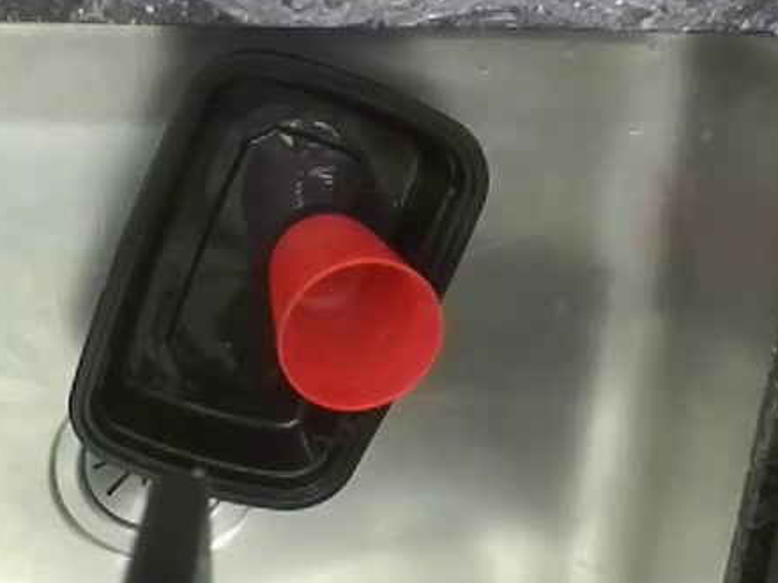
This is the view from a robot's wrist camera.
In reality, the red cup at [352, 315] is 0.077 meters wide.
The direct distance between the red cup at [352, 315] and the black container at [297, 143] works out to 0.087 meters.
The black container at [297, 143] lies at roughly 0.630 meters from the camera.
